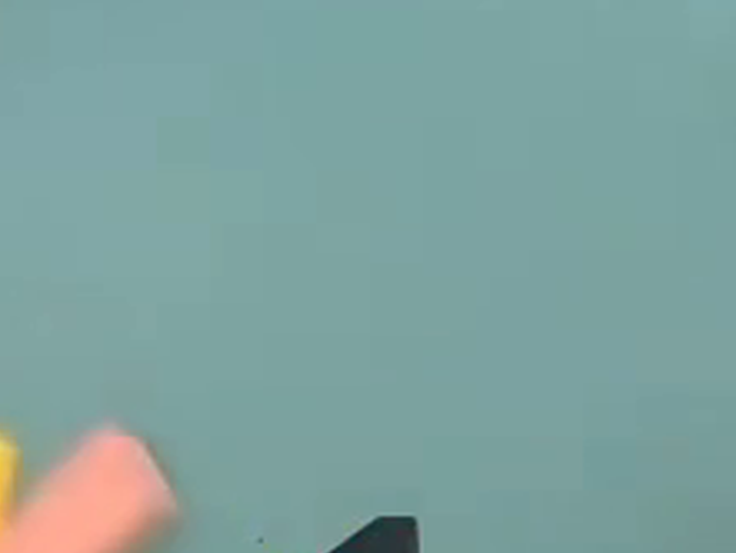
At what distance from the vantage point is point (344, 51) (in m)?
0.345

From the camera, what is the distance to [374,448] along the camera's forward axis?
12.08 inches

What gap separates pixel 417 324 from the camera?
0.310 meters

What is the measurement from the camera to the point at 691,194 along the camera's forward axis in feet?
0.929

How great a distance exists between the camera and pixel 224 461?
328mm

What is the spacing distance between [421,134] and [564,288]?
0.066 meters

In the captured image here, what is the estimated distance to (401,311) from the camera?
1.029ft

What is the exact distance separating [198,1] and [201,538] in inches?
6.88

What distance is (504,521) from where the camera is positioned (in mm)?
284

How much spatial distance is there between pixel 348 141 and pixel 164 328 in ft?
0.268

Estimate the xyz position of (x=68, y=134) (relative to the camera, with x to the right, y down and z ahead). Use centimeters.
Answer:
(-9.8, -4.6, 38.8)

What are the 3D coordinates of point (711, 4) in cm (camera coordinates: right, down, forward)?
(9.5, -7.4, 29.4)

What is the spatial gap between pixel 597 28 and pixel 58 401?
205mm

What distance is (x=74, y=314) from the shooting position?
36.8 centimetres

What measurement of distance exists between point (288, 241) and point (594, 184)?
9.6 centimetres

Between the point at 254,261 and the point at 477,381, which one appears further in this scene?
the point at 254,261

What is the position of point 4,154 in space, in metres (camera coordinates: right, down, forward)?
(-0.122, -0.040, 0.399)

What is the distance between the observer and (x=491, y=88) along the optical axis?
31.9 centimetres

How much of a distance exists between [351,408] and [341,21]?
0.398 ft
